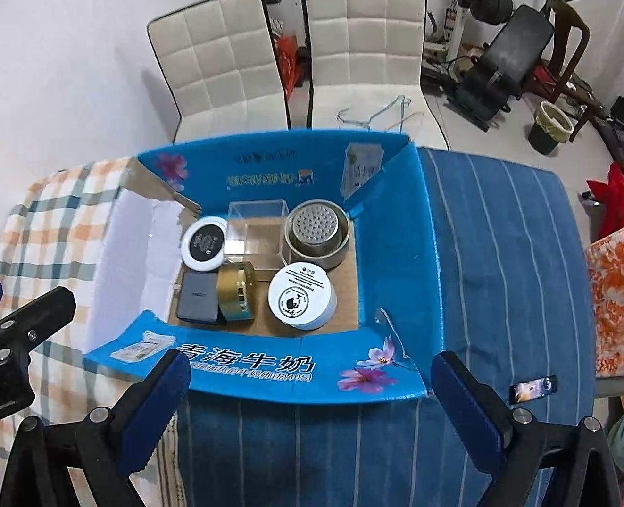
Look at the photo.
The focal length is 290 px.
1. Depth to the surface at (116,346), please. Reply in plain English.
Depth: 258 mm.
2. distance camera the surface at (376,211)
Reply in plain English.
Looks like 327 mm.
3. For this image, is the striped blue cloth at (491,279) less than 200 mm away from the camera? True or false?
false
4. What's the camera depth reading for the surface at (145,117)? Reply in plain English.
944 mm.
